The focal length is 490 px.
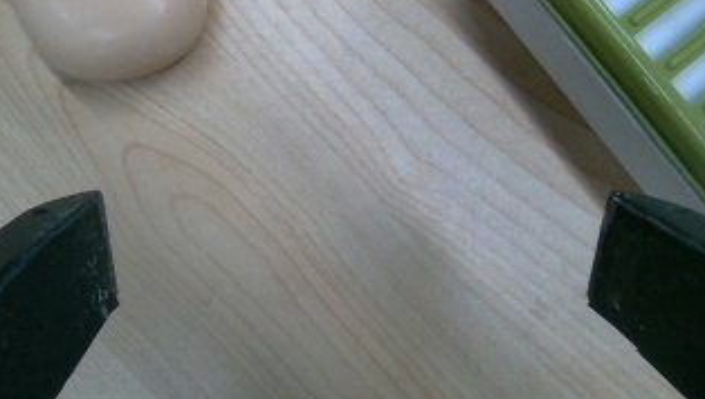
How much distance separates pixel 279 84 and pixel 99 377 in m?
0.105

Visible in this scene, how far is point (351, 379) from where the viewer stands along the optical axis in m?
0.146

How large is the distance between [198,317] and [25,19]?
0.099 metres

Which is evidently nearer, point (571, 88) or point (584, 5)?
point (584, 5)

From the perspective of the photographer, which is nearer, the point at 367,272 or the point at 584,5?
the point at 584,5

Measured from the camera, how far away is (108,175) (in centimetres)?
14.8

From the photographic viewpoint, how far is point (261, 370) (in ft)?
0.476

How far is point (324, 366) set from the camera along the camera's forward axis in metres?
0.146

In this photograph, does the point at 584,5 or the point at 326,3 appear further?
the point at 326,3

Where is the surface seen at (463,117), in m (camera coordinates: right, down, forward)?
(0.035, -0.026, 0.155)

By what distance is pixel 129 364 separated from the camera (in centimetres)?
14.3

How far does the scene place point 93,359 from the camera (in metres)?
0.143

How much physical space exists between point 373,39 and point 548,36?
51 millimetres

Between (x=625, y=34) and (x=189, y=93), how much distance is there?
123 mm

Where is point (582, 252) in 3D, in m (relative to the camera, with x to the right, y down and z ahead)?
(0.070, 0.016, 0.154)

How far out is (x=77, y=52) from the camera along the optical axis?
131mm

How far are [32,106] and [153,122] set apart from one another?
3.9 cm

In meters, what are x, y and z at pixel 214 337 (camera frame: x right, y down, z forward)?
(-0.042, 0.042, 0.145)

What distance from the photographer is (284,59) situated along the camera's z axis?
154 millimetres

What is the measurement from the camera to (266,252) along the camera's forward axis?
148mm

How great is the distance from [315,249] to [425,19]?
82 millimetres
